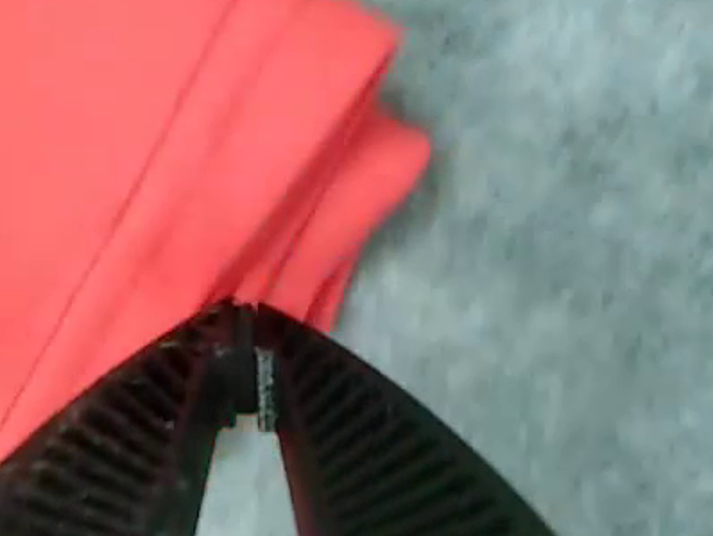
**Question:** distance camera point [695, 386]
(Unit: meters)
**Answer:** The depth at point [695, 386] is 0.165 meters.

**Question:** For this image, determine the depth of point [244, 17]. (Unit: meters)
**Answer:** The distance from the camera to point [244, 17] is 0.122 meters.

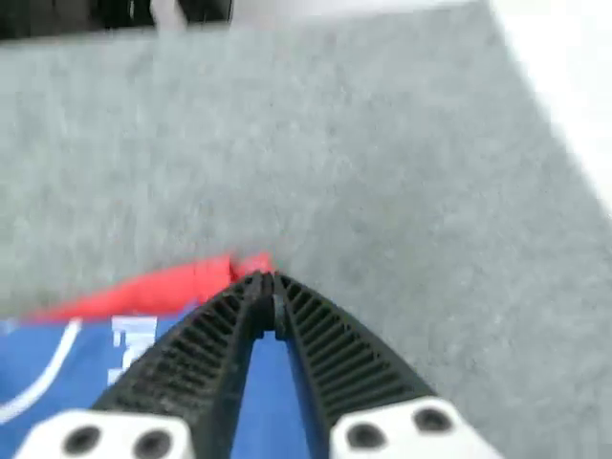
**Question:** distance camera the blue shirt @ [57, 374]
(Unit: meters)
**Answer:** The depth at the blue shirt @ [57, 374] is 0.180 meters.

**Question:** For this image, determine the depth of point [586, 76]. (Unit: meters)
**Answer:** The distance from the camera to point [586, 76] is 0.326 meters.

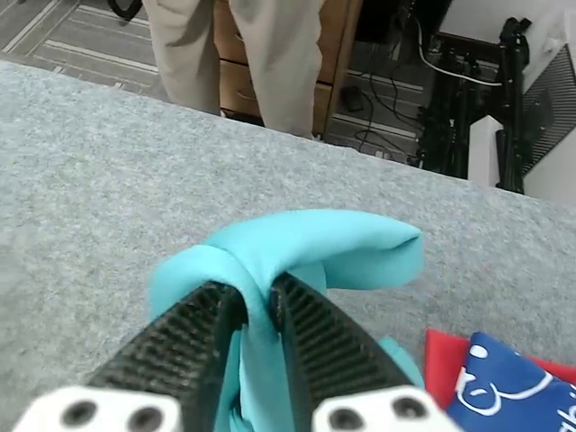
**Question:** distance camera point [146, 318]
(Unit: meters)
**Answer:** The depth at point [146, 318] is 0.350 meters.

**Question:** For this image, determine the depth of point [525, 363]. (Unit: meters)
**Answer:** The distance from the camera to point [525, 363] is 0.294 meters.

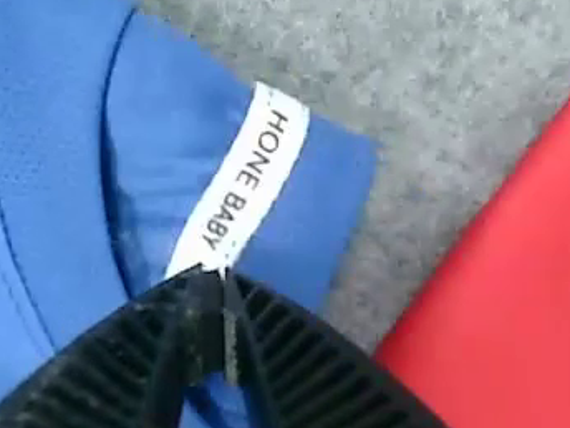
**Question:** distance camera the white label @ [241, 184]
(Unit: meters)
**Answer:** The depth at the white label @ [241, 184] is 0.142 meters.

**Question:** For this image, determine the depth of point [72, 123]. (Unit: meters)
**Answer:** The distance from the camera to point [72, 123] is 0.134 meters.

